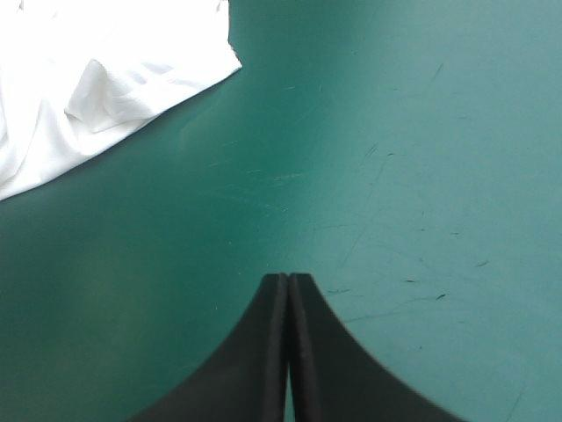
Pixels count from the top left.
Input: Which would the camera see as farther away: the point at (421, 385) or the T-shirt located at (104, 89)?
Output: T-shirt located at (104, 89)
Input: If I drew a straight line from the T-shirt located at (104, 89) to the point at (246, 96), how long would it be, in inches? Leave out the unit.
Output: 4.1
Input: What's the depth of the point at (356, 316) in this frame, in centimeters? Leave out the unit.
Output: 26.2
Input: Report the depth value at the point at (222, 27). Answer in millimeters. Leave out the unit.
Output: 376
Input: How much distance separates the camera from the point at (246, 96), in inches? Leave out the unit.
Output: 13.5
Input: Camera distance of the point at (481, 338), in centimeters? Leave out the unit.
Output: 24.8
